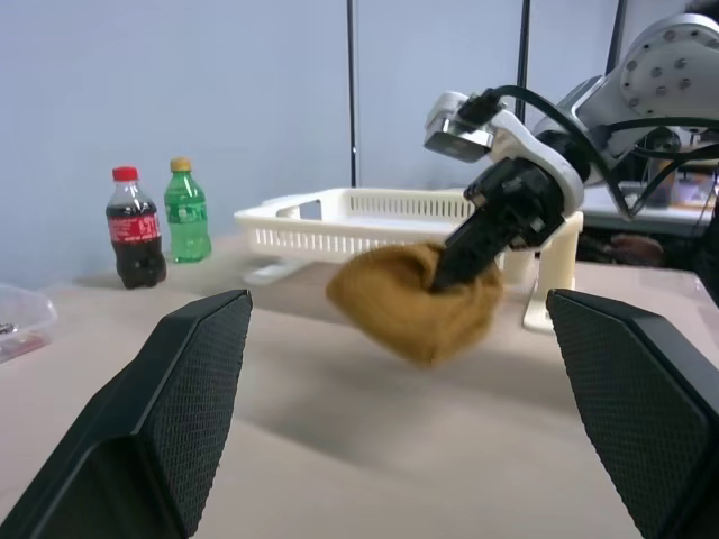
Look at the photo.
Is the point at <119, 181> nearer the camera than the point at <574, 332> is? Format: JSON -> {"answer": false}
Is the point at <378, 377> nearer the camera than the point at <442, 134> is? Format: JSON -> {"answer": false}
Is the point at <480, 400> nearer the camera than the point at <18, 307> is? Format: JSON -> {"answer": true}
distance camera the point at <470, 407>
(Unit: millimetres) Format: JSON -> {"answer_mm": 309}
